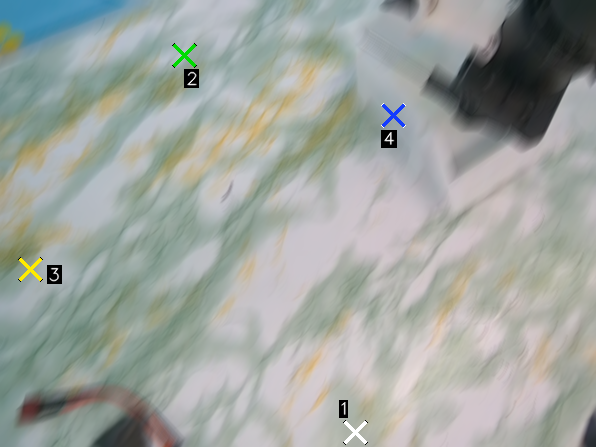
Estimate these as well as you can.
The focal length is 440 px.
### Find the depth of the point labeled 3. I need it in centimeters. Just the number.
41.5

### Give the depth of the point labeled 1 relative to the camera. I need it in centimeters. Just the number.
34.1

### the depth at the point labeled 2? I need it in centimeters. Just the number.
48.2

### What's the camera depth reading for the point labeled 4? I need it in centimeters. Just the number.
37.6

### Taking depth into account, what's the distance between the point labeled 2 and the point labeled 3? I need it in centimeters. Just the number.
23.7

